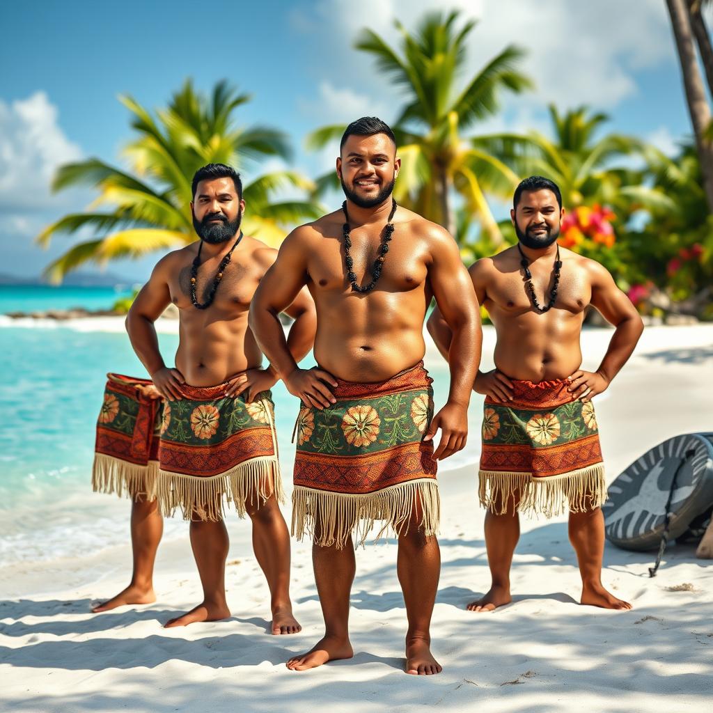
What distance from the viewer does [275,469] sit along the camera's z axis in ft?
12.2

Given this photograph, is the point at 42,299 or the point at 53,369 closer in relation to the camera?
the point at 53,369

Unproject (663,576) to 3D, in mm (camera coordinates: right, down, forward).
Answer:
(1453, 1041, 4074)

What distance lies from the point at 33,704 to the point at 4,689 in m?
0.27

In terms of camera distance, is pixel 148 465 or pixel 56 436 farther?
pixel 56 436

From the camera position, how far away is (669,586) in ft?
12.8

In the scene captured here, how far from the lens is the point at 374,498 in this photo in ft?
10.1

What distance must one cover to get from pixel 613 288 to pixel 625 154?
78.3 feet

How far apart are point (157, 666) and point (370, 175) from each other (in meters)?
2.01

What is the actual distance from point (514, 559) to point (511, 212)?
6.23ft

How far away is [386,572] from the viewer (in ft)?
15.4

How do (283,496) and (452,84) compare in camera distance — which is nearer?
(283,496)

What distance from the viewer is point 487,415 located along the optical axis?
12.9 ft

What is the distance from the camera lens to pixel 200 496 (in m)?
3.71

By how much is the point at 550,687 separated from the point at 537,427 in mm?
1226

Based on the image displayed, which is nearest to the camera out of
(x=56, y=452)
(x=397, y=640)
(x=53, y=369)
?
(x=397, y=640)

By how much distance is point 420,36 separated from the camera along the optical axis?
22.7 metres

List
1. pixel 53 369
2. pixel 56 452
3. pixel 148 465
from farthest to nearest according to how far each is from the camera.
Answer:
pixel 53 369 > pixel 56 452 > pixel 148 465

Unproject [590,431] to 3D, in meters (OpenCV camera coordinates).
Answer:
(1.04, 0.33, 3.83)

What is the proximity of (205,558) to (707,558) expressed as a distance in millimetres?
2449

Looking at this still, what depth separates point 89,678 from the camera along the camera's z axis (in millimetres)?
3215

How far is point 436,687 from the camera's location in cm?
289

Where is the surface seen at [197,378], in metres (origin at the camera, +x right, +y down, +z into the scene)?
(-0.70, 0.10, 3.78)
